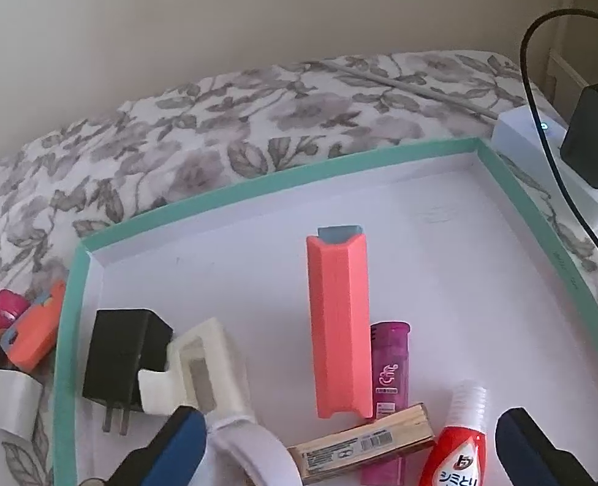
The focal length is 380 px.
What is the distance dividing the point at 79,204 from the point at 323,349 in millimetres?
301

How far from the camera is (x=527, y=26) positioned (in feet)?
1.258

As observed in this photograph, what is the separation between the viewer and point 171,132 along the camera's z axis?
1.181ft

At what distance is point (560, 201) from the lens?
0.736 ft

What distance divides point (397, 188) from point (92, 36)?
1.515 feet

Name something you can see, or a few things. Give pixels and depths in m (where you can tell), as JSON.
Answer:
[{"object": "red bottle", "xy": [448, 478], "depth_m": 0.120}, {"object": "teal tray", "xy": [280, 171]}]

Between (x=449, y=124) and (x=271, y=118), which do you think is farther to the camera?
(x=271, y=118)

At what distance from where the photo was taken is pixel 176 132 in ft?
1.175

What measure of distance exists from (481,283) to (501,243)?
0.115ft

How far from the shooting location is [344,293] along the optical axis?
4.92 inches

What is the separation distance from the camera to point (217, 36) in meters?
0.428

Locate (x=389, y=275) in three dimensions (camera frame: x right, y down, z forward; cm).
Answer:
(5.2, 1.8, 21.0)

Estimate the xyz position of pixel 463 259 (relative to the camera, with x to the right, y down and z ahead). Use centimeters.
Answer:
(9.6, 0.8, 20.8)

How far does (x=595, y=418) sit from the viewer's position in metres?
0.133

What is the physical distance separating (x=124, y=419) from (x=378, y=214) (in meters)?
0.197

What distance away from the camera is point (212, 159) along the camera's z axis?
0.300m

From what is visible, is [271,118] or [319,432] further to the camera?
[271,118]

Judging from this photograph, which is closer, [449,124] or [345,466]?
[345,466]
